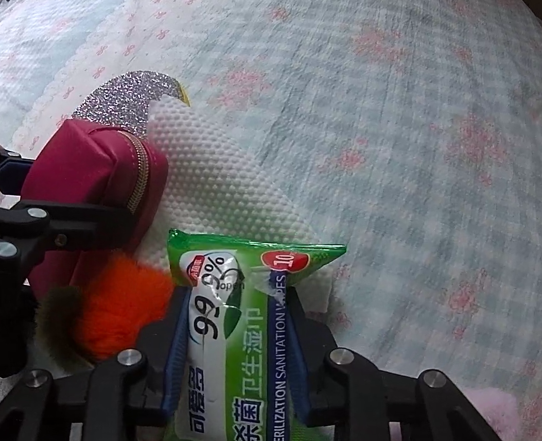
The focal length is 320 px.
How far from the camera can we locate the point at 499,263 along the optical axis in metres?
0.133

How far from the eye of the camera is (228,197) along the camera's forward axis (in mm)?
140

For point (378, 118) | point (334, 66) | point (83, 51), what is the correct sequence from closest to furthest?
1. point (378, 118)
2. point (334, 66)
3. point (83, 51)

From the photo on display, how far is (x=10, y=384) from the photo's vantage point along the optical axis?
0.135 meters

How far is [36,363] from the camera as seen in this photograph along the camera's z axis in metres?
0.141

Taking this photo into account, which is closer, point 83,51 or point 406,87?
point 406,87

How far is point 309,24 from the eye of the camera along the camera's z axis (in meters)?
0.223

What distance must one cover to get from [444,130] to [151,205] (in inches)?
6.74

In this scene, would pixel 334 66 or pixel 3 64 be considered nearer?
pixel 334 66

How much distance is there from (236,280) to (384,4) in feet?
0.904

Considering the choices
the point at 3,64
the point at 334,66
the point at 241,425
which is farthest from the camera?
the point at 3,64

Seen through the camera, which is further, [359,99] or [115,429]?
[359,99]

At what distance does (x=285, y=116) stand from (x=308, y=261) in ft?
0.356

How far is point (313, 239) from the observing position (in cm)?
14.4

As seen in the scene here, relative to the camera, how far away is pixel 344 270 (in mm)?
145

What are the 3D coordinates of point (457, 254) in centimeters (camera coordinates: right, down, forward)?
(9.5, 1.7, 13.9)

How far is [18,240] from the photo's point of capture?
7.2 centimetres

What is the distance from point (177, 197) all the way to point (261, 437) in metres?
0.107

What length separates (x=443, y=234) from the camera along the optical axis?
14.4 centimetres

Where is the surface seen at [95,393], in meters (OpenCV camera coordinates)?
(-0.040, 0.042, 0.058)

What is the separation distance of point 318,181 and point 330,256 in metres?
0.060

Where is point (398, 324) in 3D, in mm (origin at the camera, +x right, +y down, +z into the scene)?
(59, 47, 131)

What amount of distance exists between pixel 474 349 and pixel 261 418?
10.5 centimetres
